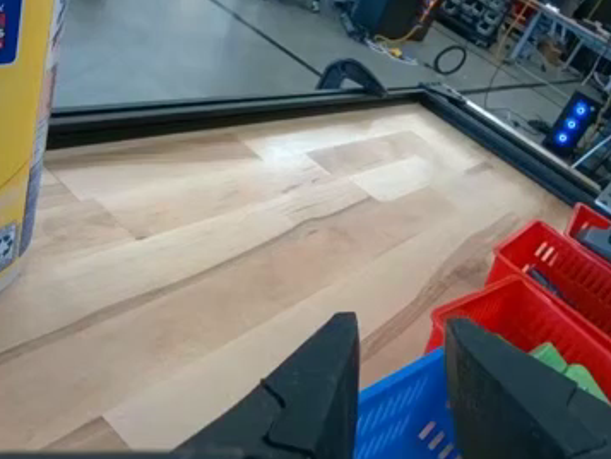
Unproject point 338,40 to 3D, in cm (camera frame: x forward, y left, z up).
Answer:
(368.9, -22.2, 125.1)

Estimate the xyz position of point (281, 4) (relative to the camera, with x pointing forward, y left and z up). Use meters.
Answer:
(3.858, 0.156, 1.544)

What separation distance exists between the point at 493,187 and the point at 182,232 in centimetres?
34.3

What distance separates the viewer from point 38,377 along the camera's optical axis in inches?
9.67

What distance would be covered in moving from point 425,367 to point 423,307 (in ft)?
0.40

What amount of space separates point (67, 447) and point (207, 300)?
10.6 cm

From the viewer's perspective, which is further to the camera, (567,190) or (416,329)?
(567,190)

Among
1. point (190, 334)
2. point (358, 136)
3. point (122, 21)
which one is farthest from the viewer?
point (122, 21)

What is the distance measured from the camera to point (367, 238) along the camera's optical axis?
0.40 metres

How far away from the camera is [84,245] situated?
1.032 feet

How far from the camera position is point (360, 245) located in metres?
0.39

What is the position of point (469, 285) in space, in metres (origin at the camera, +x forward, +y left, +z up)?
(0.400, -0.122, -0.041)

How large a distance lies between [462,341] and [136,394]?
0.653 feet

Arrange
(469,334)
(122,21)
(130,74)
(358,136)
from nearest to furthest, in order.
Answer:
(469,334)
(358,136)
(130,74)
(122,21)

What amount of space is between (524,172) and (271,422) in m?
0.64

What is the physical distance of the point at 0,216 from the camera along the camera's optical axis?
0.23 meters

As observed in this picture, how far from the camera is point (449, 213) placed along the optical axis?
476mm

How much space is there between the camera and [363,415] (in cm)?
21.7

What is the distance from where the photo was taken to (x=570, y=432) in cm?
6.0

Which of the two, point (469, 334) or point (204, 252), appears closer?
point (469, 334)

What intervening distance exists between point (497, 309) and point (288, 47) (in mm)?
3048

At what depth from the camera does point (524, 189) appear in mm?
584

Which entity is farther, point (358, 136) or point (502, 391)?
point (358, 136)
